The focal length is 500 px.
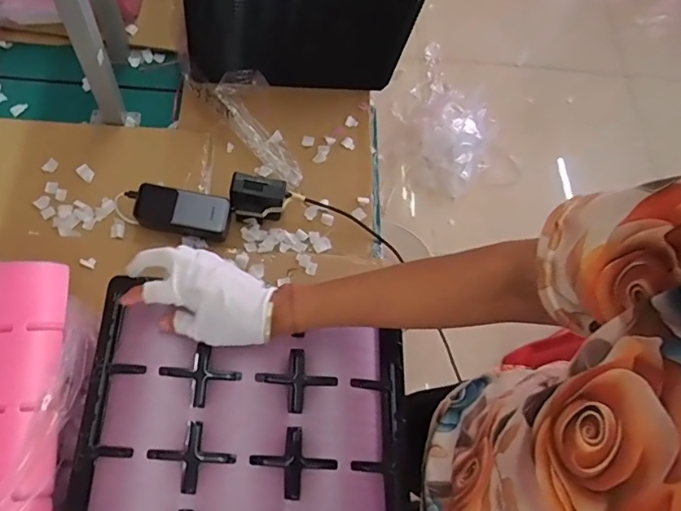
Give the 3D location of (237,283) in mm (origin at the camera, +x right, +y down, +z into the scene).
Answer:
(-106, 28, 507)

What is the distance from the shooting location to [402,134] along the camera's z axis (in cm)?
179.7

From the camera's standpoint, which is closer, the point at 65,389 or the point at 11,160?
the point at 65,389

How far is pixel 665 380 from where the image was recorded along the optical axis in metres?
0.269

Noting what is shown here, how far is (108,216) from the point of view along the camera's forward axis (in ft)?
2.333

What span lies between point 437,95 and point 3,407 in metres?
1.751

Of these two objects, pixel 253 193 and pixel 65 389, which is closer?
pixel 65 389

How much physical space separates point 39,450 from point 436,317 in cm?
41.6

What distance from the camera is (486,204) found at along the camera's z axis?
74.11 inches

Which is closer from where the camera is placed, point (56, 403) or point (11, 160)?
point (56, 403)

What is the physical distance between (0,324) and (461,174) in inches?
58.47

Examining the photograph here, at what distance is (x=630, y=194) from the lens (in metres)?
0.348

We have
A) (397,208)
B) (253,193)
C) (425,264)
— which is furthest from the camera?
(397,208)

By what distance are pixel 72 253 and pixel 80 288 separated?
2.56 inches

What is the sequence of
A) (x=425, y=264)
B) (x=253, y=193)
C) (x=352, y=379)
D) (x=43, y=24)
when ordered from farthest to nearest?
1. (x=43, y=24)
2. (x=253, y=193)
3. (x=352, y=379)
4. (x=425, y=264)

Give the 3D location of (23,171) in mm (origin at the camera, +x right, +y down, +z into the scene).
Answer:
(-489, -129, 716)

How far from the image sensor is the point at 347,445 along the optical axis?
54.4 cm

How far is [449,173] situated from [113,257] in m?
1.293

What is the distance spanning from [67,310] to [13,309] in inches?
2.17

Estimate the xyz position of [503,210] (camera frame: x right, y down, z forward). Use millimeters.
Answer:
(580, -166, 1910)

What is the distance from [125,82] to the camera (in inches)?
32.27

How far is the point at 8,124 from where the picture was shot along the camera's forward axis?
739 mm

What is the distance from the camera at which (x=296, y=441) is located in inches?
21.16
